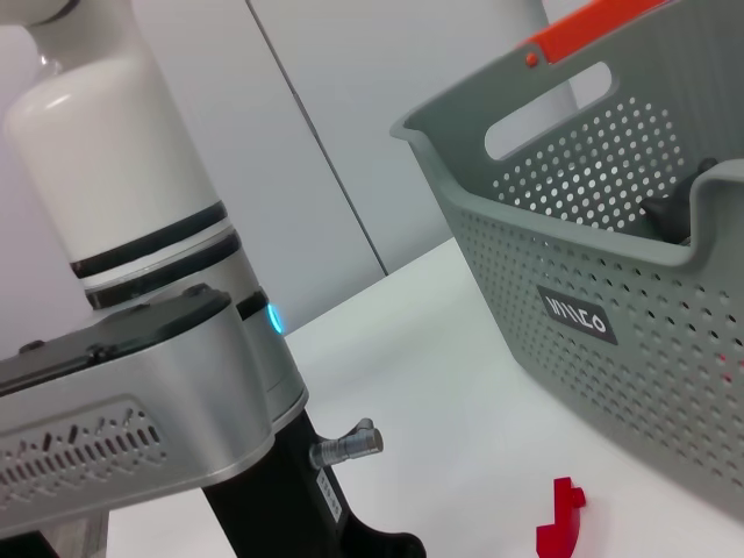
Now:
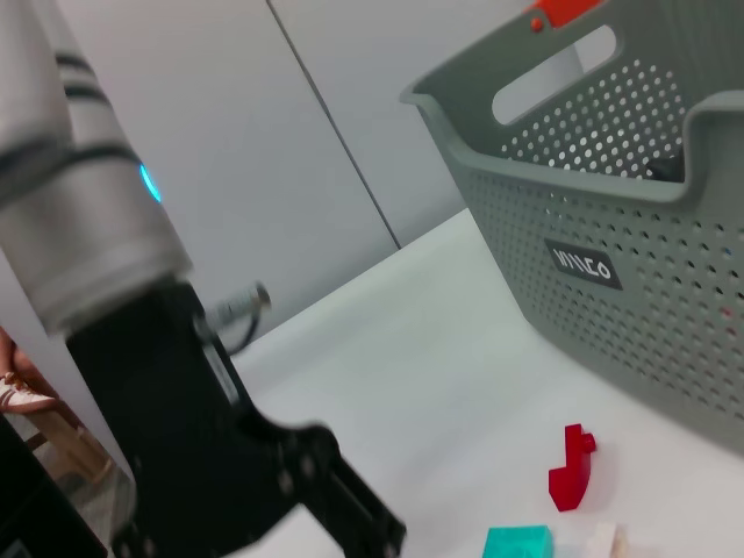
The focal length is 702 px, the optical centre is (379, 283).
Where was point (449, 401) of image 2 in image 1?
[434, 444]
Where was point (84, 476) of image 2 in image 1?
hidden
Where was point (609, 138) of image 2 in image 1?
[602, 176]
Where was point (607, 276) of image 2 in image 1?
[602, 329]
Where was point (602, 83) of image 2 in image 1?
[597, 120]
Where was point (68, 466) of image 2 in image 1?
hidden
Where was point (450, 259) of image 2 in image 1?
[438, 290]
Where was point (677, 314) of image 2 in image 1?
[674, 375]
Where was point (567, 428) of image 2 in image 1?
[556, 481]
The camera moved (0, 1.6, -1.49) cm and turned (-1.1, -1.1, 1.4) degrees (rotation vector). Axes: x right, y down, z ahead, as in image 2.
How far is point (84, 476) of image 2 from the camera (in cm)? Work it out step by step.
Same point in image 1: hidden, so can't triangulate
Depth: about 238.1 cm
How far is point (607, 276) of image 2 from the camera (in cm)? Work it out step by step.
Same point in image 1: (602, 329)
Lens distortion: small
Without the rotation = (602, 329) rotated by (1.1, 1.1, -1.4) degrees = (618, 310)
Parallax in y = 310 - 276 = 34 px
Pixels from centre = 310 - 283 = 27 px
Depth = (focal length * move down - pixels from centre * move ahead) / parallax = (702 * 1.6 - 27 * (-1.49)) / 34 = (1123.2 - (-40.23)) / 34 = 1163.43 / 34 = 34.2 cm
